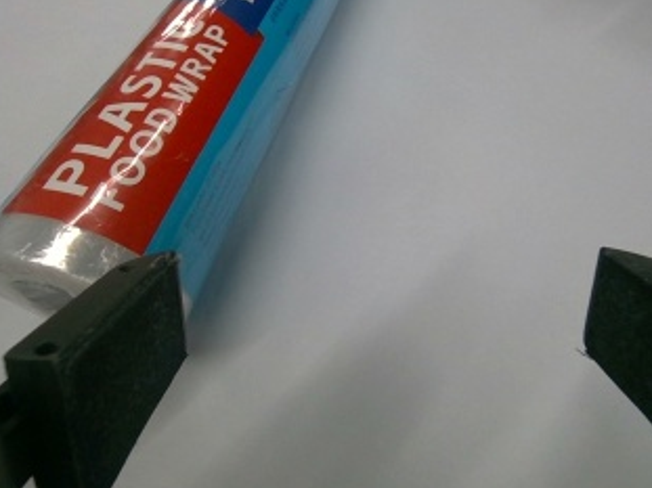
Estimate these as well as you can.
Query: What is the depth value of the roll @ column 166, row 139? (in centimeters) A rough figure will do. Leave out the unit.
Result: 14
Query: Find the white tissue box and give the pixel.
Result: Not visible.
